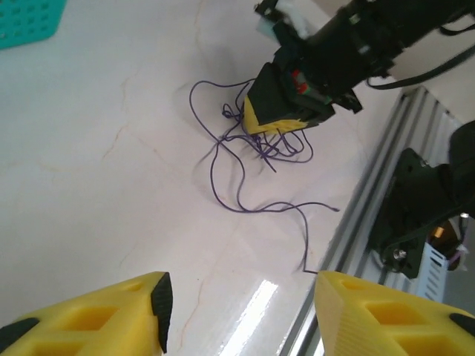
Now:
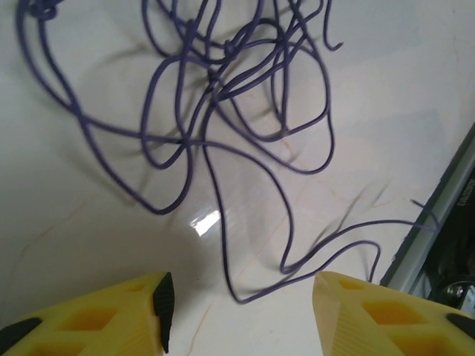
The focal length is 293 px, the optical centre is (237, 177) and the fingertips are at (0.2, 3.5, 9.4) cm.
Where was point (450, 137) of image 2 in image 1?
[355, 160]
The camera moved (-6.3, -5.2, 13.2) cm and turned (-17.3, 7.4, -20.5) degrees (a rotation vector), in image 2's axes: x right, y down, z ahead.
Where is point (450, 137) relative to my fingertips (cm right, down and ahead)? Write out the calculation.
Same point in image 1: (355, 160)
Lens distortion: small
With the camera's turn undone = (355, 160) rotated by (17.3, -7.4, 20.5) degrees = (332, 109)
Disparity in x = 332 - 450 = -118 px
Pixels from centre = 332 - 237 = 95 px
Depth = (focal length * move right - pixels from centre * move ahead) / disparity = (293 * (-6.3) - 95 * 13.2) / (-118) = (-1845.9 - 1254) / (-118) = -3099.9 / (-118) = 26.3 cm
Right of the camera ≈ 19.3 cm
Down from the camera ≈ -3.6 cm
Offset = (right, down, depth) - fingertips = (19.3, -3.6, 26.3) - (0.2, 3.5, 9.4) = (19.1, -7.1, 16.9) cm
Between the fingers? no
